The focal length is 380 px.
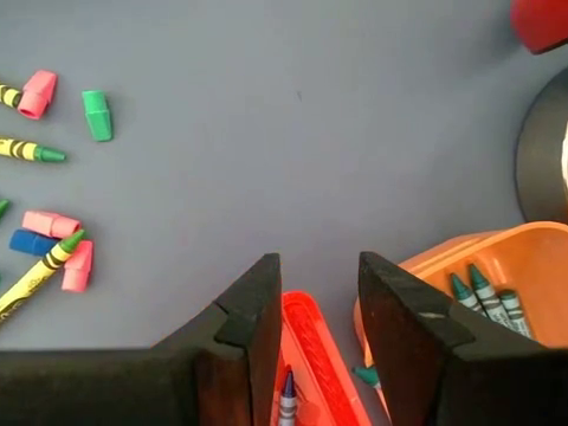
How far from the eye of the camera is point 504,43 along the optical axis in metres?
0.211

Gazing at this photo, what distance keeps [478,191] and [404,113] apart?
0.192 ft

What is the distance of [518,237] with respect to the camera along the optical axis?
0.168 meters

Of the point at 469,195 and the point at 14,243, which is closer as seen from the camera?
the point at 14,243

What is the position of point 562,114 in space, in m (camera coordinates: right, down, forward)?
(0.135, -0.048, 0.185)

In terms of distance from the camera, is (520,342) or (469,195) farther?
(469,195)

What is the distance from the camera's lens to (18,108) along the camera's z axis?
184 mm

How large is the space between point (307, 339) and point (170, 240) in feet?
0.279

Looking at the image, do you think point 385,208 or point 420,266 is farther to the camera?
point 385,208

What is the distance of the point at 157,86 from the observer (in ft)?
0.650

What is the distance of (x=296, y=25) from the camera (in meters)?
0.203

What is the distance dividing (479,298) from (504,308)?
1.4cm

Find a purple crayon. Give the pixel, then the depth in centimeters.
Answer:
[286,400], 19.2 centimeters

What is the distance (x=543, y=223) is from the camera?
0.149m

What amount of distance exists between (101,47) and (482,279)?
230 millimetres

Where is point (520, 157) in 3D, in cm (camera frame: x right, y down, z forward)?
(12.7, -3.0, 20.7)

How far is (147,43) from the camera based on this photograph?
0.198 m

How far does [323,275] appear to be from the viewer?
20.2 cm
